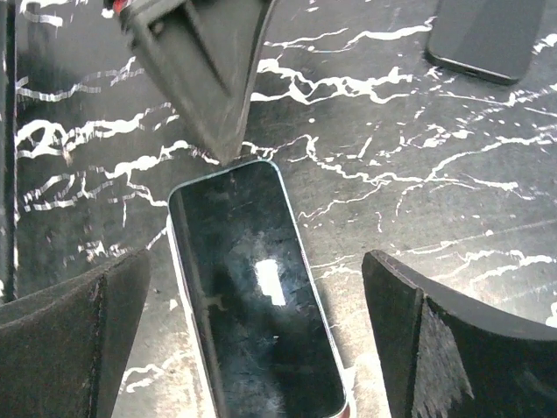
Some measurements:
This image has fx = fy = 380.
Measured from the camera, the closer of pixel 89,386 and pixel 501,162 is pixel 89,386.
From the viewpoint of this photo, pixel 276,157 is 25.6 centimeters away.
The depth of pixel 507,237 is 23.5 centimeters.
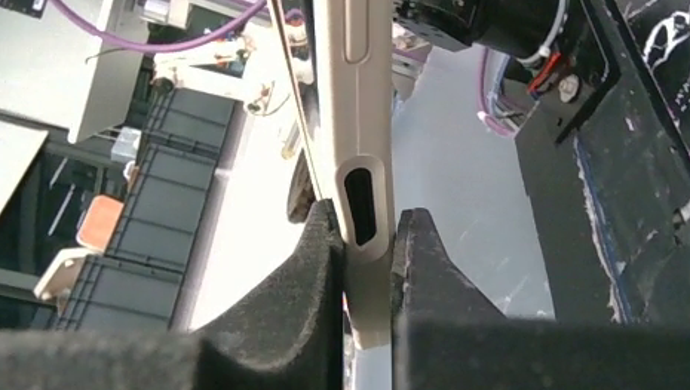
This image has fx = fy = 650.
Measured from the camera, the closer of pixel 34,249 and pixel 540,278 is pixel 540,278.
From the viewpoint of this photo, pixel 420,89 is 78.5 centimeters away.
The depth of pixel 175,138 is 286.5 centimeters.
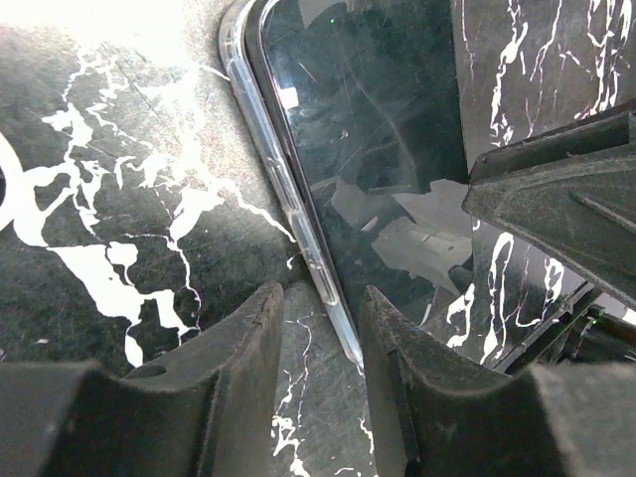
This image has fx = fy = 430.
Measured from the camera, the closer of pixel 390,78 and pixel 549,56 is pixel 390,78.
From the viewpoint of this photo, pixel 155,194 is 12.3 centimeters away.
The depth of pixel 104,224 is 11.7 centimeters.
